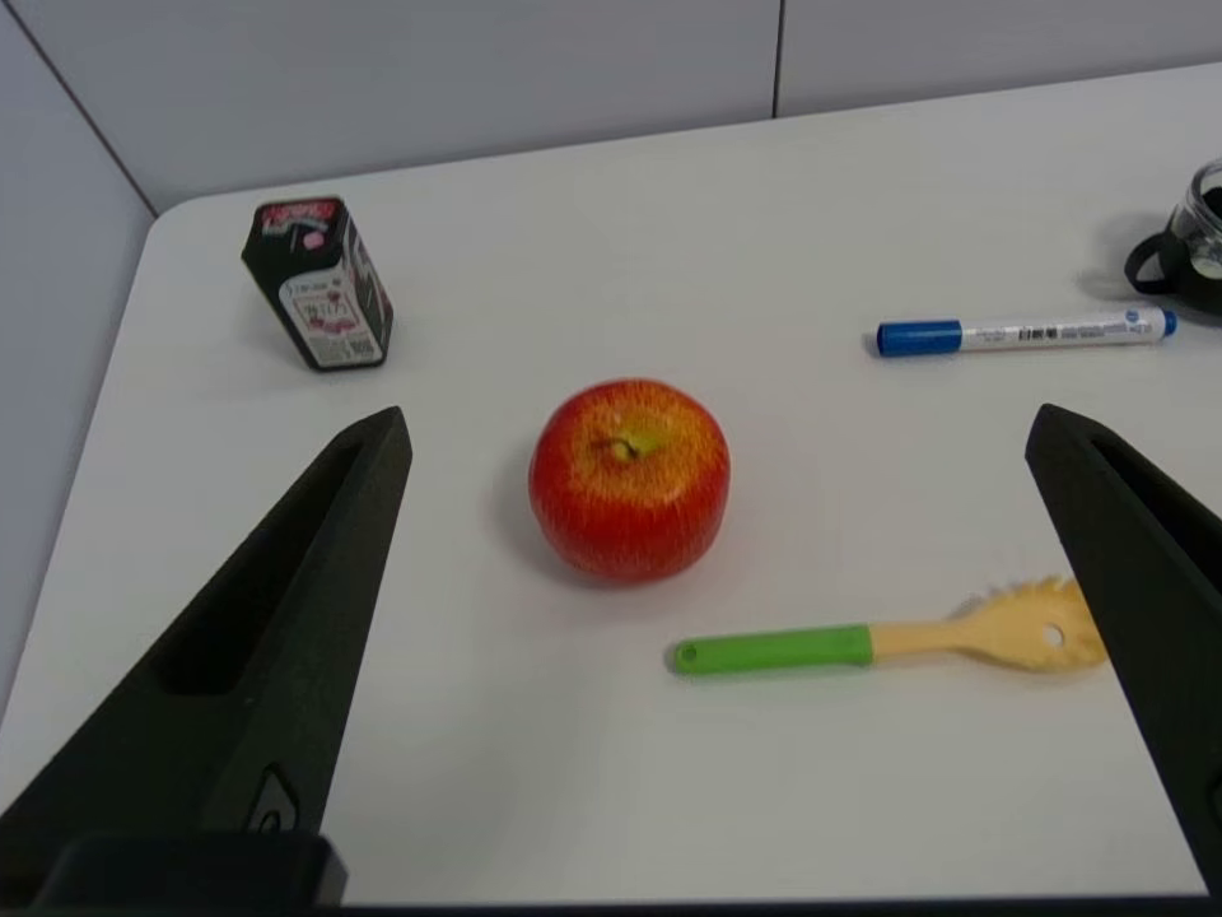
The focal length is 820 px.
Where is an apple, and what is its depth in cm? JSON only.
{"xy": [630, 460], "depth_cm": 30.2}
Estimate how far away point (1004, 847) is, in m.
0.29
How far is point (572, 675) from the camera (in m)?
0.33
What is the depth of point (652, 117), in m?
0.53
